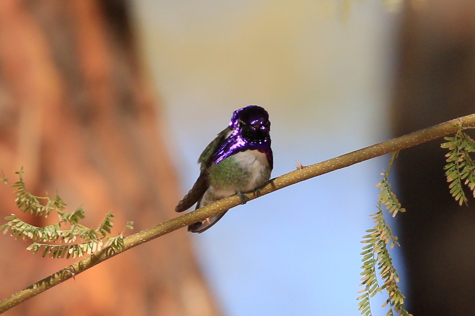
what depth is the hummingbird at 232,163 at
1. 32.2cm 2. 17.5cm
1.
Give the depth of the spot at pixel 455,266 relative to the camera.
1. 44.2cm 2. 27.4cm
1.
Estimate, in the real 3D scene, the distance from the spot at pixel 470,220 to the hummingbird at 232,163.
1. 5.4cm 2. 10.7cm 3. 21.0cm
3.
